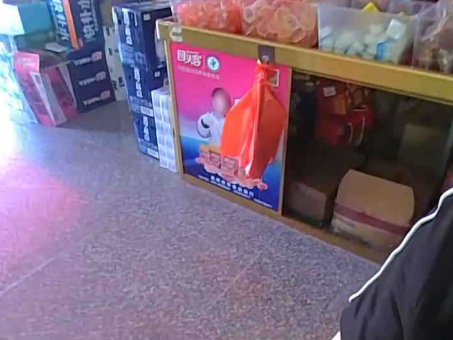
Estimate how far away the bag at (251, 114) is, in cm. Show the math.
Opposite edges: (271, 66), (241, 168)
Real span ≈ 38.1 cm
Span in the image = √((271 - 241)² + (168 - 66)²) = 106 px
Focal length ≈ 380 px
Distance = focal length × real span / span in the image = 380 × 38.1 / 106 = 136.6 cm
